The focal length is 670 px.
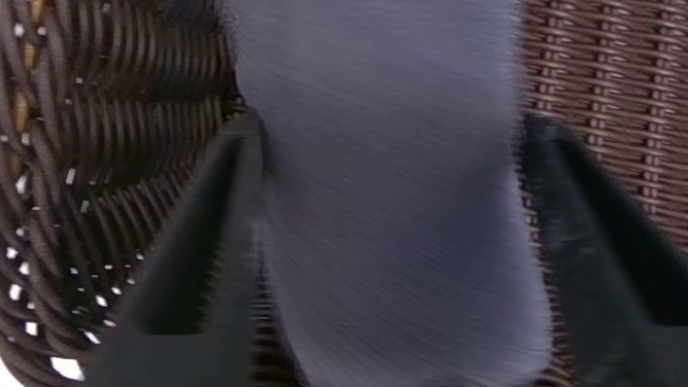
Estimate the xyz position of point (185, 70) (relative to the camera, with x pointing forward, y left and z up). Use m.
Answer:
(0.199, 0.048, 0.037)

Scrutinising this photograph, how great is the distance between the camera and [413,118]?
5.97 inches

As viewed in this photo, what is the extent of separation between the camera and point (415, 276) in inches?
6.23

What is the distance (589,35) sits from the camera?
0.241 metres

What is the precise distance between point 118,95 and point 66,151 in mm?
26

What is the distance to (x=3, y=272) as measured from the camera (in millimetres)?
137

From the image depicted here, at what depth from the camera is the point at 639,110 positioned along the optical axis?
244 mm

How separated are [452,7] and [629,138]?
126 millimetres

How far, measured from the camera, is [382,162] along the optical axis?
153 mm

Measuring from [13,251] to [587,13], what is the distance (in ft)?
0.671

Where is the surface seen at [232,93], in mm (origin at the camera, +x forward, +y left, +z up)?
(230, 39, 35)

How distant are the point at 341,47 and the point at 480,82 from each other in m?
0.033

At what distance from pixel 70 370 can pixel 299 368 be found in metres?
0.053

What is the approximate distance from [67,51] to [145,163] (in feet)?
0.163

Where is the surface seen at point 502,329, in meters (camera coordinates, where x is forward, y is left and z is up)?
(0.163, -0.038, -0.033)

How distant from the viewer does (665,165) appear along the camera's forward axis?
0.245 meters

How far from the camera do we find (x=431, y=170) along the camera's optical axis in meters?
0.154

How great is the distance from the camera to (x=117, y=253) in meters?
0.162
